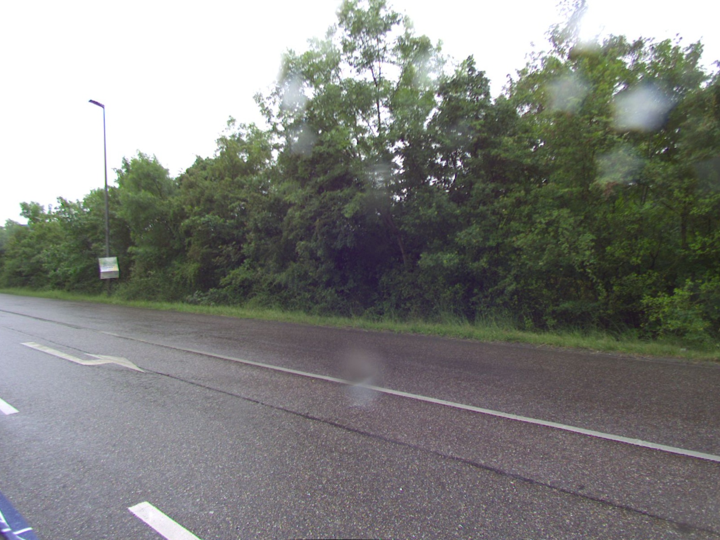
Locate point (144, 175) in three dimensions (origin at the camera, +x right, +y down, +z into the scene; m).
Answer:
(-10.05, -4.29, 20.56)

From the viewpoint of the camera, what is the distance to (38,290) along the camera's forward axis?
30.6 m

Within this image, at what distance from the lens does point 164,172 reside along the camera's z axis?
70.6ft

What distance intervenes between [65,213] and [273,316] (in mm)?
18393

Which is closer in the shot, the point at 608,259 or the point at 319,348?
the point at 608,259

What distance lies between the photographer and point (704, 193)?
810cm

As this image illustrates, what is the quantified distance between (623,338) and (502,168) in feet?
15.2

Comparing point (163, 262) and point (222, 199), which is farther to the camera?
point (163, 262)

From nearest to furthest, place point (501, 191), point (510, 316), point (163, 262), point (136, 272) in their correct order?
1. point (510, 316)
2. point (501, 191)
3. point (136, 272)
4. point (163, 262)

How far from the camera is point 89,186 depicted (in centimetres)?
2873

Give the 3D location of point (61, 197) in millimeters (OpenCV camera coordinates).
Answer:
(-17419, -4137, 25530)

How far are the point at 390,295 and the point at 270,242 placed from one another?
487 cm

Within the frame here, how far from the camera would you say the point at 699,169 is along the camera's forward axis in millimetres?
8206

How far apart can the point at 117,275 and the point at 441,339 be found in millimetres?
19489

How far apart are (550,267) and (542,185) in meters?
2.92

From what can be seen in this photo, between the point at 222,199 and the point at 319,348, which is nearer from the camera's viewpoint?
the point at 319,348

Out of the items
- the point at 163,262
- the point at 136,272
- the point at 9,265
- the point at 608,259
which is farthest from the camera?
the point at 9,265

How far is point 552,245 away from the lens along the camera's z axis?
9529mm

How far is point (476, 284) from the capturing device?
1344 cm

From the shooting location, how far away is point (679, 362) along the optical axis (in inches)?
284

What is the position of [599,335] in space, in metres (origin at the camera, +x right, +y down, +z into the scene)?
(4.78, 1.28, 9.20)

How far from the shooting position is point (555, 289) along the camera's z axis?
34.2 feet

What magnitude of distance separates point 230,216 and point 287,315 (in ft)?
21.3
